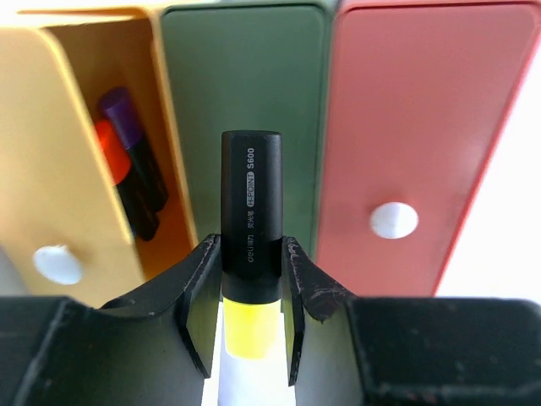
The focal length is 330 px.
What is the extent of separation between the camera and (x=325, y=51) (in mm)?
134

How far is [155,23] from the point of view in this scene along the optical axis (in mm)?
141

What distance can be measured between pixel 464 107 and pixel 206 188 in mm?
129

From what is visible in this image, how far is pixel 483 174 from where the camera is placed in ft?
0.498

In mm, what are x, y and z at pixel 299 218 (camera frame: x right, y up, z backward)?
(20, -7, -185)

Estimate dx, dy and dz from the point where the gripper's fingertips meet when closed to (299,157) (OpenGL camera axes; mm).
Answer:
(23, 41, -14)

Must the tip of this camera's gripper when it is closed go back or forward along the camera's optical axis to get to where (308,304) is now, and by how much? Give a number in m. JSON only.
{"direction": "back", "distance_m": 0.075}

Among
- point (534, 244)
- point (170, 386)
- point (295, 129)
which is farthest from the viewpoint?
point (534, 244)

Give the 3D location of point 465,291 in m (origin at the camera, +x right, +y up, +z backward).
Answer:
(0.341, -0.144, -0.558)

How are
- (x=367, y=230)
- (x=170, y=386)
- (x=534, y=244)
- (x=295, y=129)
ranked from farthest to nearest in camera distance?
1. (x=534, y=244)
2. (x=367, y=230)
3. (x=295, y=129)
4. (x=170, y=386)

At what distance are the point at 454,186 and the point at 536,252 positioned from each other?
49.6cm

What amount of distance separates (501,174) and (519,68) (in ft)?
1.497

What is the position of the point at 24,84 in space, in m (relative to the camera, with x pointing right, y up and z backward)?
(-0.076, 0.039, -0.104)

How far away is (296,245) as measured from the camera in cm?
12.9

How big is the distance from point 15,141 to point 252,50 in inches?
3.82

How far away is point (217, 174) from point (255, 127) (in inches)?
1.39

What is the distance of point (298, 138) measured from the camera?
15.8 cm

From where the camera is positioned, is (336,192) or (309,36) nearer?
(309,36)

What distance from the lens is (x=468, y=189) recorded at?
15.7cm

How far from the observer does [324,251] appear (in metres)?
0.196

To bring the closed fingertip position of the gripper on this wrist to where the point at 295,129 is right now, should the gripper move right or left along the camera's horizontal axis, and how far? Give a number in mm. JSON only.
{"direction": "right", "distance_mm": 20}

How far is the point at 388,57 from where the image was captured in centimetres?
13.1

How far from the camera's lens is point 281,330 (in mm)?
160

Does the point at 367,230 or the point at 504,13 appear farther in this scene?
the point at 367,230

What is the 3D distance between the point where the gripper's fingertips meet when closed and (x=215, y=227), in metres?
0.057

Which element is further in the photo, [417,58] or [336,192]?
[336,192]

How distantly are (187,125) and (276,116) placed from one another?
46mm
